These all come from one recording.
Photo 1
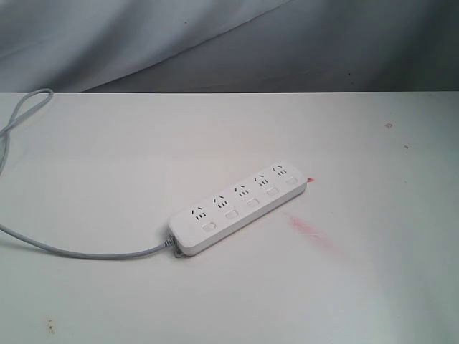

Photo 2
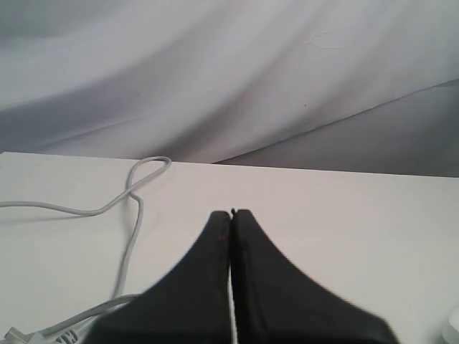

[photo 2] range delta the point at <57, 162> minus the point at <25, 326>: 13.2 inches.
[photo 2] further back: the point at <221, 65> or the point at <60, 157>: The point at <221, 65>.
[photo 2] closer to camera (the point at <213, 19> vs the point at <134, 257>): The point at <134, 257>.
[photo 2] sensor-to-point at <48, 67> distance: 34.1 inches.
